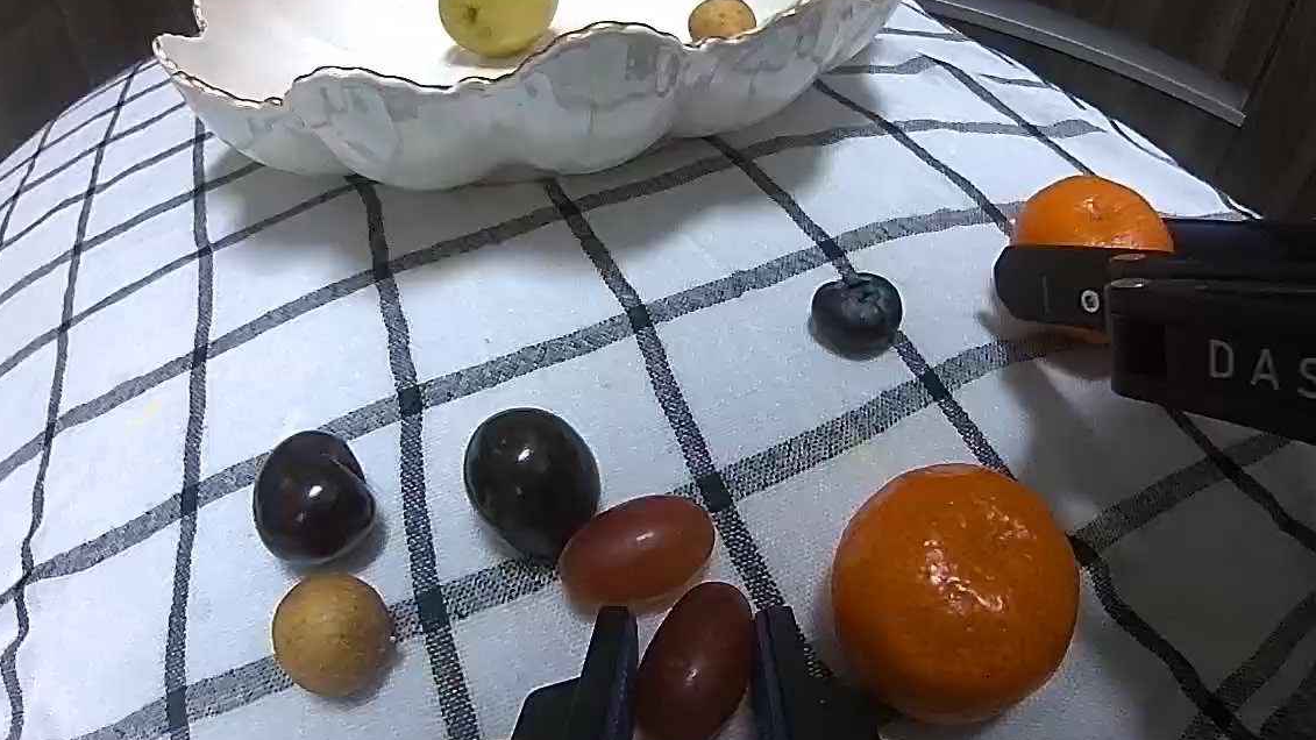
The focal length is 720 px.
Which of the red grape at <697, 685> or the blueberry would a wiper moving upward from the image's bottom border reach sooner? the red grape
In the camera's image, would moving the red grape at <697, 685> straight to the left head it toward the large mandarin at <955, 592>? no
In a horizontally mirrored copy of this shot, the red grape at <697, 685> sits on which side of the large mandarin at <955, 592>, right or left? right
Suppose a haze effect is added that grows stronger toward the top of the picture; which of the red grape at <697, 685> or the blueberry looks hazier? the blueberry
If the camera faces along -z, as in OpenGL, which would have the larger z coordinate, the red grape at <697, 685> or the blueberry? the red grape
